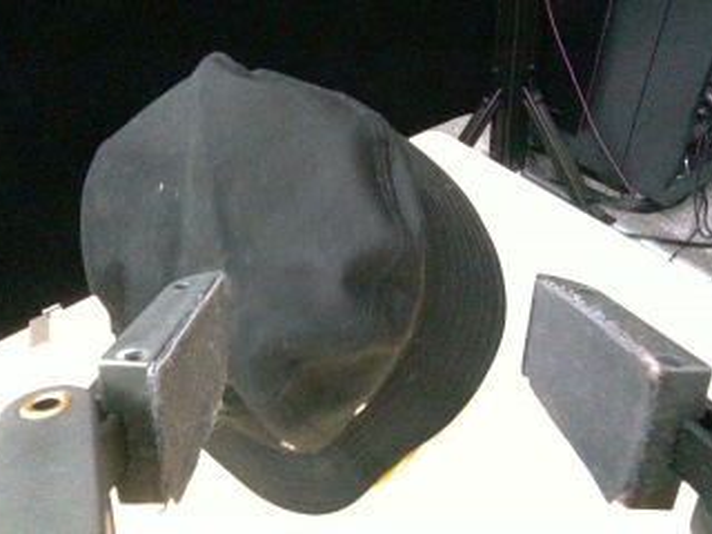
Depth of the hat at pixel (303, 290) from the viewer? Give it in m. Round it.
0.19 m
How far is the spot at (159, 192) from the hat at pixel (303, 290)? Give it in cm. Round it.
8 cm
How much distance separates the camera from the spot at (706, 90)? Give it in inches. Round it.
45 in
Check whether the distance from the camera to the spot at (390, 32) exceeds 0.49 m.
Yes
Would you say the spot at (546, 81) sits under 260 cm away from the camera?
Yes
